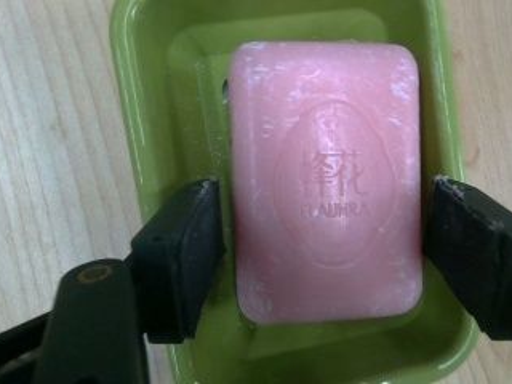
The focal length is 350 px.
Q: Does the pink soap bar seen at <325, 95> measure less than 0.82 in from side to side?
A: no
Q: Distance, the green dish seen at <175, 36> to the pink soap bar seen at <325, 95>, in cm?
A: ~5 cm
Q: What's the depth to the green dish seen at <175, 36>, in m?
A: ~0.10 m
